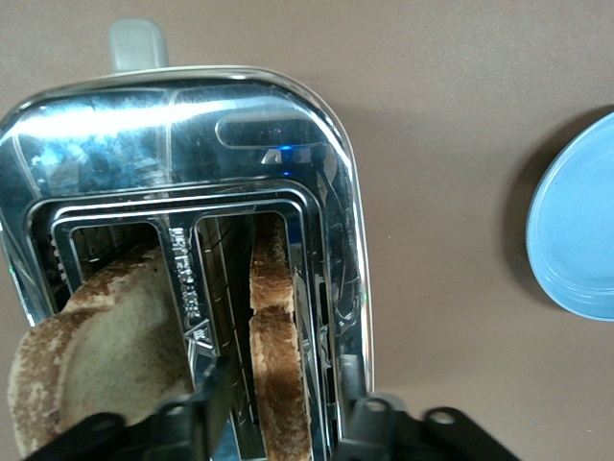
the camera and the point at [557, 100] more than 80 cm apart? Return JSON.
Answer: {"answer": false}
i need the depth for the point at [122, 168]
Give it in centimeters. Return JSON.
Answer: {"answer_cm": 14.2}
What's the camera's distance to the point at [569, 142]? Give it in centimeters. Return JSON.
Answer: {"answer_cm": 31.8}
